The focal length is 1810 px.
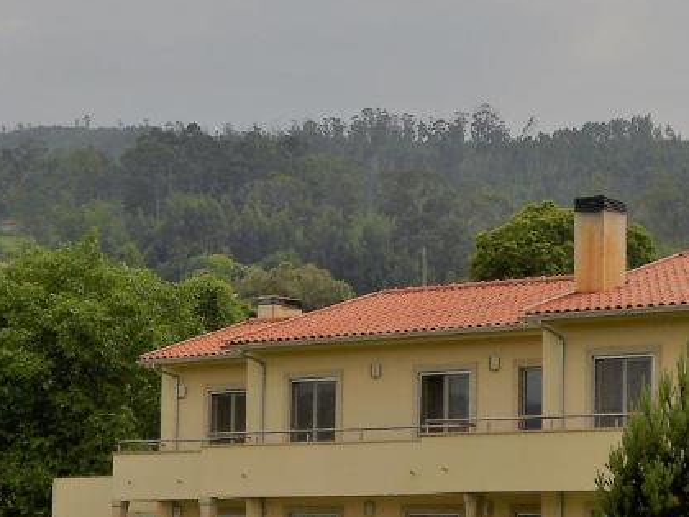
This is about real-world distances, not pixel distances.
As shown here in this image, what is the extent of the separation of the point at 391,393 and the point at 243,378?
17.0 ft

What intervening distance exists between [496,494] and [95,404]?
23467 mm

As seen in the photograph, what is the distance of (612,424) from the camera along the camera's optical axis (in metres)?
32.7

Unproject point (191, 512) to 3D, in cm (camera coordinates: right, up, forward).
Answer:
(-344, -571, 4061)

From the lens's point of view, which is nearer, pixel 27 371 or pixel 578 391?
pixel 578 391

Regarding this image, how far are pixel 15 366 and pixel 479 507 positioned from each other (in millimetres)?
22874

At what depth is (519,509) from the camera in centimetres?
3447

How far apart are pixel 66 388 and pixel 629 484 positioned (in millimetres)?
32169

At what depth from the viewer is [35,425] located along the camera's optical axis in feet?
178

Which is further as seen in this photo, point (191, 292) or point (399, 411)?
point (191, 292)

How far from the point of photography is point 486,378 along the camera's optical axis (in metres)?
36.2

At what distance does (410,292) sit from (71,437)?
17409 millimetres

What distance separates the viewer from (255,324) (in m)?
42.4

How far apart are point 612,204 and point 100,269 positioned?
25158mm

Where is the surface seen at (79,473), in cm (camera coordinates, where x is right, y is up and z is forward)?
(-773, -630, 5322)

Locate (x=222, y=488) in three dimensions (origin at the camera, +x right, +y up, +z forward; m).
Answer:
(-2.55, -4.81, 37.87)

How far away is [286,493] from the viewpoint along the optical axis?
120ft

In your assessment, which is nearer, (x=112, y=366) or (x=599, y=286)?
(x=599, y=286)

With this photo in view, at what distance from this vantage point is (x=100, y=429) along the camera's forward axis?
177 ft

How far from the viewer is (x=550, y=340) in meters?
33.4

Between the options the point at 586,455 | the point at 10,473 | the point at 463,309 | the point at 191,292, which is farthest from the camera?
the point at 191,292

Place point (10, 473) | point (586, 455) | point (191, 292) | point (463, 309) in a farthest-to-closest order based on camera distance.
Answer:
point (191, 292), point (10, 473), point (463, 309), point (586, 455)

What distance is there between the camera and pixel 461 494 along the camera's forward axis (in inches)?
1346
